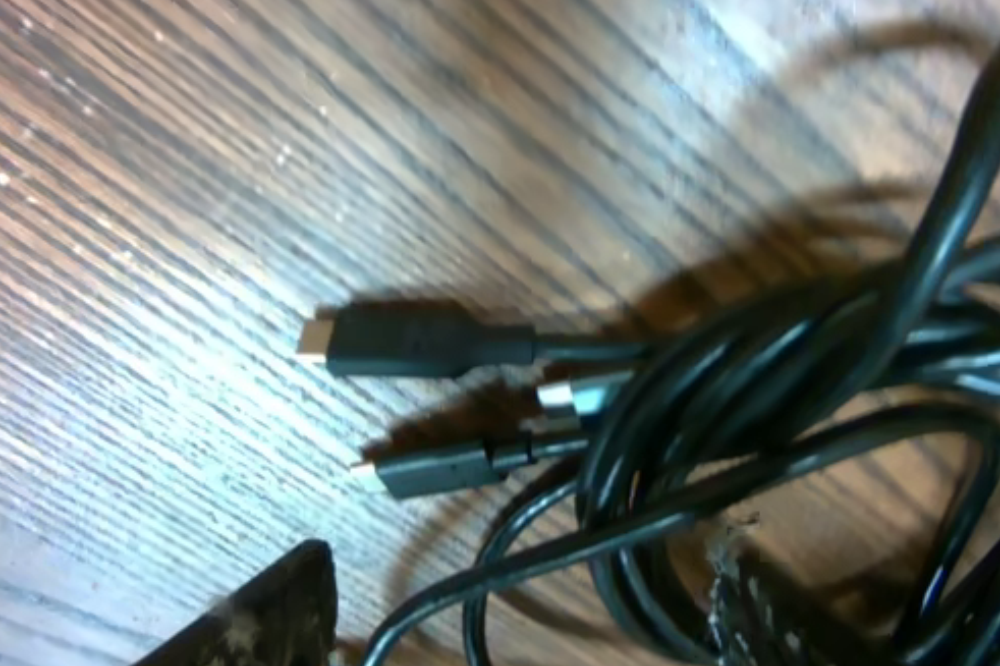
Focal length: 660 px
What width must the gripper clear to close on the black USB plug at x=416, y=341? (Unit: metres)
0.012 meters
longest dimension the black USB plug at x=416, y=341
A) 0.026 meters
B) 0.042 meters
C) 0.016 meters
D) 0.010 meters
B)
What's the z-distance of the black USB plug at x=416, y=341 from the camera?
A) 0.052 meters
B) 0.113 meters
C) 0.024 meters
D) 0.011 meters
B)
